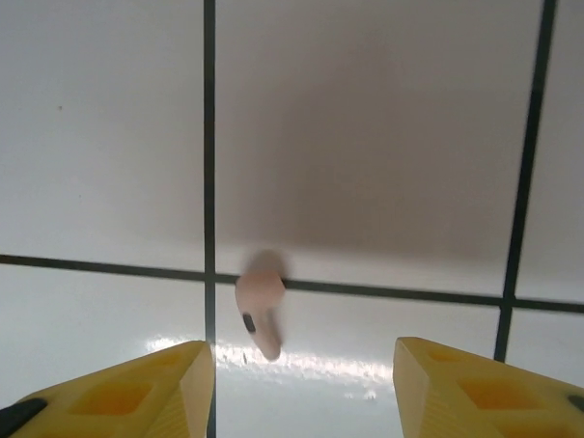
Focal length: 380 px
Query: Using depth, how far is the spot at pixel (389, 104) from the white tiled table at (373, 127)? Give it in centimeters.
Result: 0.8 cm.
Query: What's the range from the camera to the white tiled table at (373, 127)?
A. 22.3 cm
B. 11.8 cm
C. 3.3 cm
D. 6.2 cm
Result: B. 11.8 cm
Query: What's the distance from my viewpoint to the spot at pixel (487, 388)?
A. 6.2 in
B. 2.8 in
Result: B. 2.8 in
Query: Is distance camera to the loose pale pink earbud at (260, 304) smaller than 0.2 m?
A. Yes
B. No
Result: A. Yes
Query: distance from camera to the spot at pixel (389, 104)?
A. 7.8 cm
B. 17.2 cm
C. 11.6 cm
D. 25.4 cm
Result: C. 11.6 cm
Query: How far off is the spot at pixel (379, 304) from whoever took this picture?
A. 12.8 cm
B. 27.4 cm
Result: A. 12.8 cm
